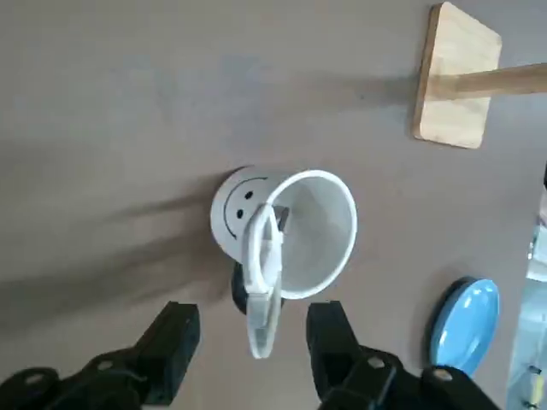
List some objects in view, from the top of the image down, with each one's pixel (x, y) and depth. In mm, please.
wooden stand: [460, 74], 431 mm
white mug: [291, 235], 308 mm
blue round lid: [464, 328], 590 mm

